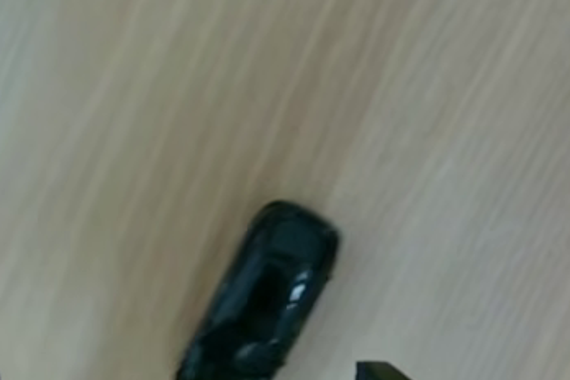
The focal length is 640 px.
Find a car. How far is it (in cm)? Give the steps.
Location: (259, 308)
Endpoints: (218, 288), (300, 331)
Apparent span = √((300 − 218)² + (331 − 288)²) = 93 px
Real span ≈ 2.7 cm
Distance = focal length × real span / apparent span = 640 × 2.7 / 93 = 18.6 cm
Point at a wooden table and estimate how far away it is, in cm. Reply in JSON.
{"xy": [510, 58], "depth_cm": 19.9}
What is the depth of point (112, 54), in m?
0.194
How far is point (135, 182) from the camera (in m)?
0.198
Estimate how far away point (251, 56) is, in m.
0.196
